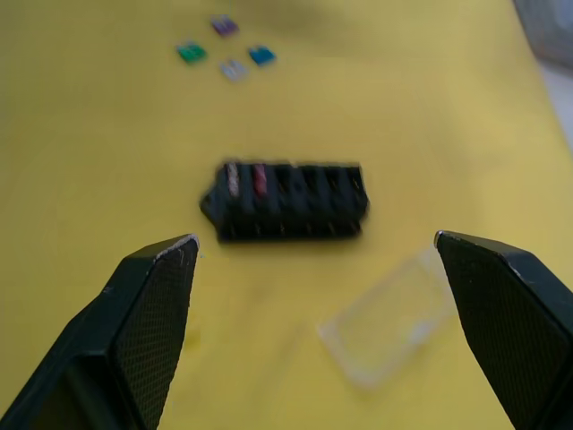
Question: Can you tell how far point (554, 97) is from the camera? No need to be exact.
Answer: 0.37 meters

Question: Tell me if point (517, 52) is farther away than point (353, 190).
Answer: yes

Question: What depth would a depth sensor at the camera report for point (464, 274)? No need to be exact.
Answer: 0.09 meters

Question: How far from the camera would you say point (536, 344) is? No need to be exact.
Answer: 0.06 meters

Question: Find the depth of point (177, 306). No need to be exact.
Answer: 0.09 meters

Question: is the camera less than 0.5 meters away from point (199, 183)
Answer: yes

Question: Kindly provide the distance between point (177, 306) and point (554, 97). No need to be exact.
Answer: 0.44 meters

